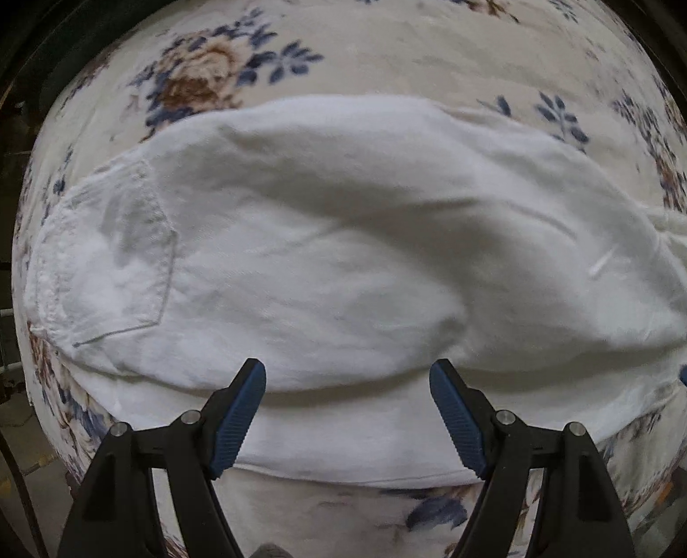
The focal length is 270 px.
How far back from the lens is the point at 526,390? Roughly 6.2 in.
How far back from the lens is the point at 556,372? Roughly 6.0 in.
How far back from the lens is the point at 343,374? Roughly 6.2 in.
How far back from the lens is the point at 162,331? Roughly 6.7 in.
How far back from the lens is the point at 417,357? Roughly 6.2 in.
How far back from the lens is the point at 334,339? Roughly 6.1 in.
